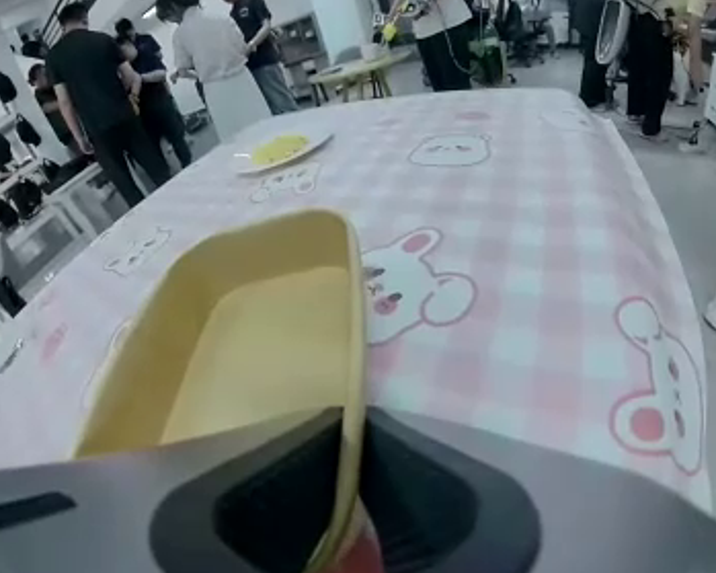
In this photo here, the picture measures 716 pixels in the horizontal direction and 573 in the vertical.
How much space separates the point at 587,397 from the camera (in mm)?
128

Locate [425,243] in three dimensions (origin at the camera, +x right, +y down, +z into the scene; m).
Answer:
(0.052, -0.032, 0.231)

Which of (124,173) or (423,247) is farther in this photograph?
(124,173)

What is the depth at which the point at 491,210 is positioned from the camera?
0.237m

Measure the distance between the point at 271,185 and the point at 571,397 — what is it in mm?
374

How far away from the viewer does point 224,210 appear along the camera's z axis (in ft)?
1.204

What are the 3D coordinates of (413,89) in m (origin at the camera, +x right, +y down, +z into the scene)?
(0.699, -2.415, 3.354)

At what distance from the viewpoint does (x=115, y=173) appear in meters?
1.658

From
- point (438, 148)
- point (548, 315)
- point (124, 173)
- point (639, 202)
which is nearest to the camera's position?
point (548, 315)

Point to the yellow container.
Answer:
(234, 350)

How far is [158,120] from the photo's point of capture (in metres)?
2.727

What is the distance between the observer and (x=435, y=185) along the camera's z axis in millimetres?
282

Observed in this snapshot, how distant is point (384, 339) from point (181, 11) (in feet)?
7.708

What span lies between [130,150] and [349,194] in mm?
2212

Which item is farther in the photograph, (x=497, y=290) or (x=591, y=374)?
(x=497, y=290)

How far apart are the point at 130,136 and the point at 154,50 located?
207.7 centimetres

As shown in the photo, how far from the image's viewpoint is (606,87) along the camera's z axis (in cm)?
205.1

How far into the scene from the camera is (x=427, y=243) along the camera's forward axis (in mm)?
230
